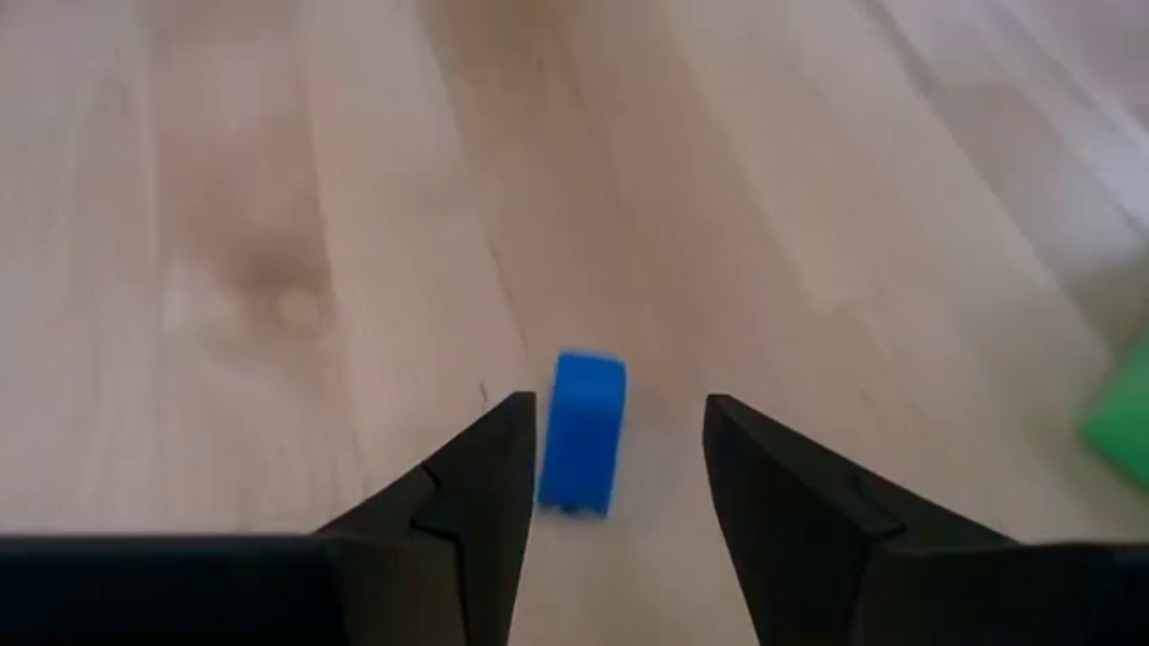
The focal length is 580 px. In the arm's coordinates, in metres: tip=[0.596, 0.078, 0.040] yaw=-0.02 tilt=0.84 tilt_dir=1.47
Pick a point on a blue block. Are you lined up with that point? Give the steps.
Blue block: pixel (587, 395)
Going straight down, the gripper lands at: (606, 462)
Gap right in the image: about -0.005 m
Gap up in the image: about 0.014 m
Image right, in the arm's axes = (cos(yaw), sin(yaw)) = (cos(-0.02), sin(-0.02)) = (1.000, -0.020)
Image up, in the arm's axes = (-sin(yaw), cos(yaw)) = (0.020, 1.000)
Move = gap right * image right + gap up * image up = -0.005 * (1.000, -0.020) + 0.014 * (0.020, 1.000) = (-0.005, 0.014) m
New position = tip + move = (0.596, 0.078) + (-0.005, 0.014) = (0.591, 0.092) m
Distance to move = sqrt((-0.005)^2 + 0.014^2) = 0.015 m
Lined up (within 0.02 m)? 0.015 < 0.02, so yes
